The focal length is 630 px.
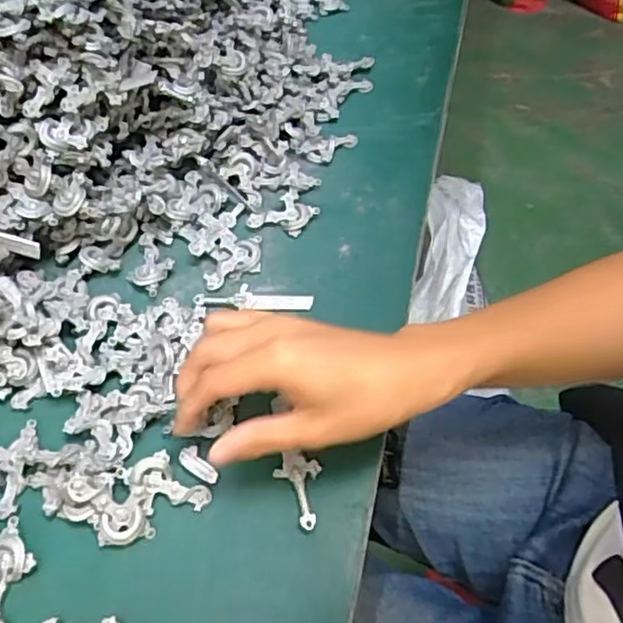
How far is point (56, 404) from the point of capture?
383 mm

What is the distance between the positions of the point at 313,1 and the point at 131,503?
48.4cm

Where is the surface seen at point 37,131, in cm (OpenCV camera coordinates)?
(-18.1, -11.9, 40.3)

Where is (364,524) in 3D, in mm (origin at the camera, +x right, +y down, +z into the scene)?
(28, 113, 355)

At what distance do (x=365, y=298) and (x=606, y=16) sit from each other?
2.071 meters

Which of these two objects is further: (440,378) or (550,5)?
(550,5)

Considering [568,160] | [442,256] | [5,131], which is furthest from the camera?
[568,160]

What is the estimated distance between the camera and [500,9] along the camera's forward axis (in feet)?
6.201

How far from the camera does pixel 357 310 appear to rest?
422 millimetres

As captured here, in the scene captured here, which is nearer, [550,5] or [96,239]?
[96,239]

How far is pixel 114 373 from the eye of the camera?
1.281 ft

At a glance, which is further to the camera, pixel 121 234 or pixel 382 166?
pixel 382 166

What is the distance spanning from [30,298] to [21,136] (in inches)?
4.11

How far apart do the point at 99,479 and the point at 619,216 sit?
1.453 m

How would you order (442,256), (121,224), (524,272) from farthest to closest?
(524,272) > (442,256) > (121,224)

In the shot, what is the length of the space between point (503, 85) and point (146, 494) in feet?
5.453

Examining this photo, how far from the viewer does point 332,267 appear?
1.444ft

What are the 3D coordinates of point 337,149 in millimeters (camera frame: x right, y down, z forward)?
(21, -130, 495)

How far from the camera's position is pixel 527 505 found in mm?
476

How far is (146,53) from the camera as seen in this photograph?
45.3 centimetres

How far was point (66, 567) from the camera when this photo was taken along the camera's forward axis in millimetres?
336

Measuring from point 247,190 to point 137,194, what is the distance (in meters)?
0.085

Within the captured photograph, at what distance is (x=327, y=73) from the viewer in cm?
52.4
